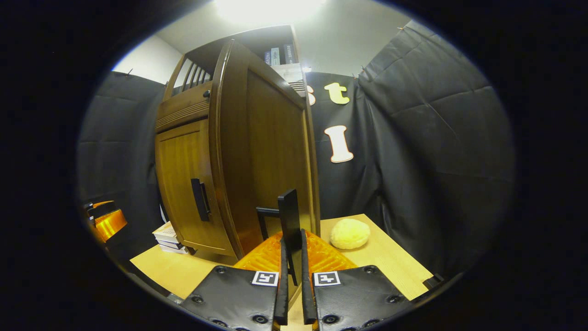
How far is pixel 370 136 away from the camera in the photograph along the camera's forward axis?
106.8 cm

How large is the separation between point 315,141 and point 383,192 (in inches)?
27.03

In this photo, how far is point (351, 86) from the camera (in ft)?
3.886

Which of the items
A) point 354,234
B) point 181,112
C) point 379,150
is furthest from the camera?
point 379,150

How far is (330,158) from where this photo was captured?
3.787ft

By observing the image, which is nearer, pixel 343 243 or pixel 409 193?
pixel 343 243

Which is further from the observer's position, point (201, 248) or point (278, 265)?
point (201, 248)

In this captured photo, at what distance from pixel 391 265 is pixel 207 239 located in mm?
665

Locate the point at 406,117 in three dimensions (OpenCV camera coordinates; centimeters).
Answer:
(64.3, -33.7, 62.7)

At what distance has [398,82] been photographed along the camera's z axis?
591 millimetres

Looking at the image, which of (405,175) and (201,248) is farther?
(405,175)

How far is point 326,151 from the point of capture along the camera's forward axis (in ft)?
3.790

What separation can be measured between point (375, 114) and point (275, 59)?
2.889 feet

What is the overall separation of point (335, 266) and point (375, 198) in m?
1.154

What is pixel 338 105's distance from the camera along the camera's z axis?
116.4 cm

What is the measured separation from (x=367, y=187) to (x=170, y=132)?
130.7 centimetres

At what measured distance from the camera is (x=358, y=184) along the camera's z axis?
1.156 m

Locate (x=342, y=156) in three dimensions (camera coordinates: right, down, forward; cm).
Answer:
(37.3, -11.7, 113.8)

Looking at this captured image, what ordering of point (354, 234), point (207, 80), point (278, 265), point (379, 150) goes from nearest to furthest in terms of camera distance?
point (278, 265) → point (354, 234) → point (207, 80) → point (379, 150)

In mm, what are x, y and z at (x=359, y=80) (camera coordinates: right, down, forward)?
(629, -988, 1120)

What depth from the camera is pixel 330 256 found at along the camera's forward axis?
0.087m

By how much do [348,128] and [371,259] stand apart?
1.077 m

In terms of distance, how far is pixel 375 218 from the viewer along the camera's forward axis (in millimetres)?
996
